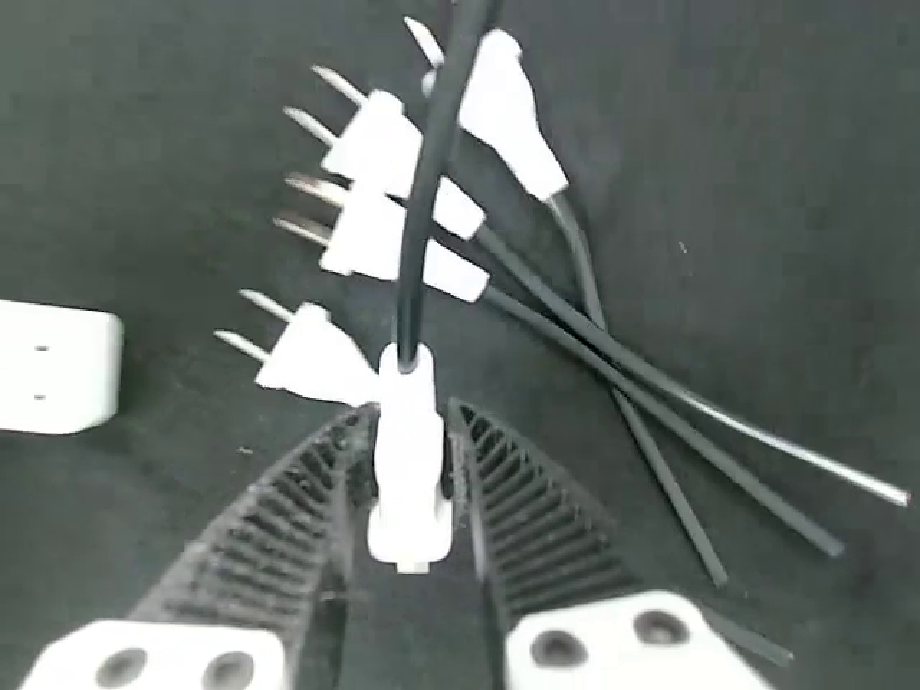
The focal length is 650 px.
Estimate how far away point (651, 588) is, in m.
0.09
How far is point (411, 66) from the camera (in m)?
0.17
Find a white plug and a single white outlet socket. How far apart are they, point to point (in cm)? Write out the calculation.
White plug: at (406, 482), depth ≈ 12.0 cm
Single white outlet socket: at (51, 367), depth ≈ 16.2 cm
Difference across the image ≈ 9.5 cm
Depth difference = 16.2 − 12.0 = 4.2 cm
Straight-line distance = √(difference across the image² + depth difference²) = √(9.5² + 4.2²) = 10.4 cm
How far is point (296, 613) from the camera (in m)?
0.08
